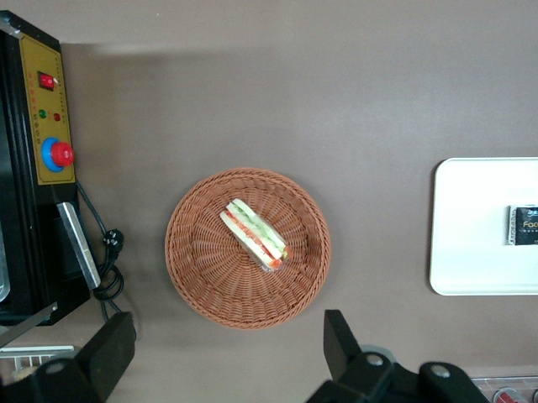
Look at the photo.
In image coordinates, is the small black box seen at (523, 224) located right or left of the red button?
right
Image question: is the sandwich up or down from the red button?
down
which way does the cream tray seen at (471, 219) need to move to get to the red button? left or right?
left
